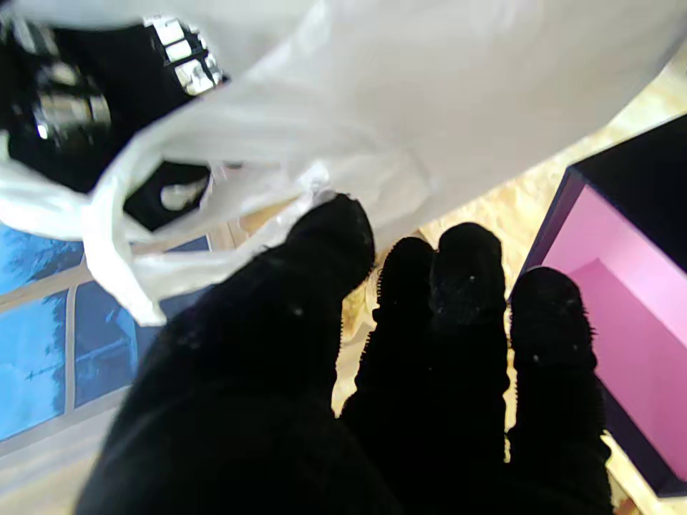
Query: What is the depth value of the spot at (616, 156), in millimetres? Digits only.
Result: 158
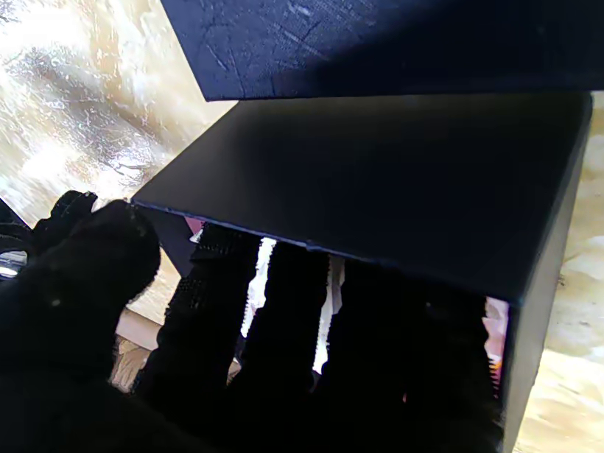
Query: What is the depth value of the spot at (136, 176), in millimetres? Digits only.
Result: 301
